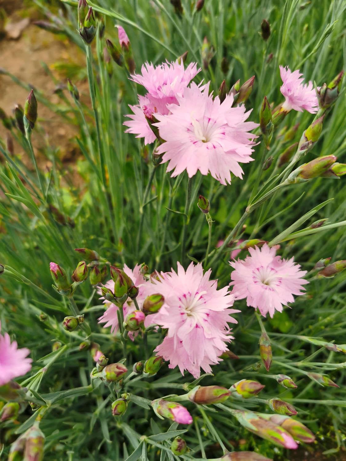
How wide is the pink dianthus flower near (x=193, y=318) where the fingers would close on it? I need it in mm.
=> Approximately 32 mm.
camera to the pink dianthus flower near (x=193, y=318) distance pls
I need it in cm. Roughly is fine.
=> Approximately 17 cm.
